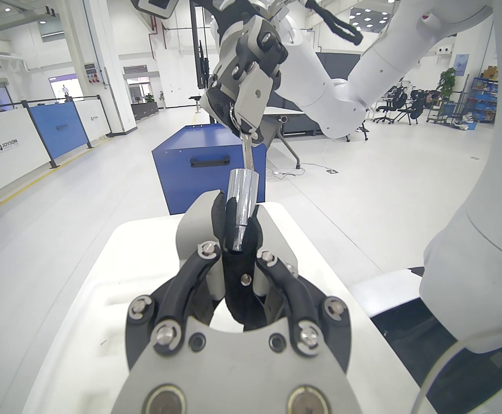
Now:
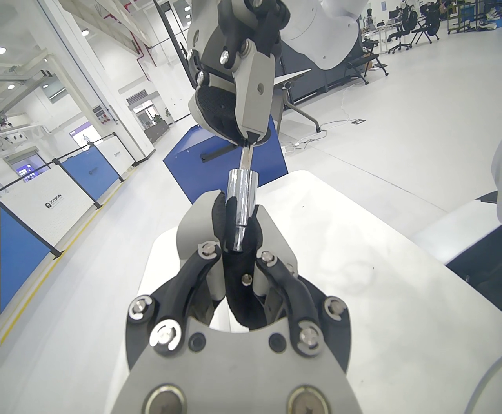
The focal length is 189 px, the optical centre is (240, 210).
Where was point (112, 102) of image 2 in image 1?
[108, 65]
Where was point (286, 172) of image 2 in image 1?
[263, 200]
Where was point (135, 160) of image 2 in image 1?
[111, 130]
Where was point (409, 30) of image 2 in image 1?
[396, 108]
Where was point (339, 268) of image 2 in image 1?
hidden
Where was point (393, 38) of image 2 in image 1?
[381, 110]
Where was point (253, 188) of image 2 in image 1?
moved
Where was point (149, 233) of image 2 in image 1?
[104, 212]
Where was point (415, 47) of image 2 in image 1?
[396, 123]
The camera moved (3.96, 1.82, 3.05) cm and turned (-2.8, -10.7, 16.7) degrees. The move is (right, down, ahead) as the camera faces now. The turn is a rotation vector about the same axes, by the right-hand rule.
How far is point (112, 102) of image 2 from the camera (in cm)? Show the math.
In image 1: (108, 65)
Lens distortion: too large to triangulate
Depth by eye ≈ 465.9 cm
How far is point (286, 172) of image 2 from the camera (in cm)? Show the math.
In image 1: (263, 200)
Lens distortion: small
Without the rotation = (263, 200) rotated by (2.8, 10.7, -16.7) degrees = (294, 178)
Shift in x = 294 − 286 = 8 px, too small to triangulate
Depth by eye ≈ 72.4 cm
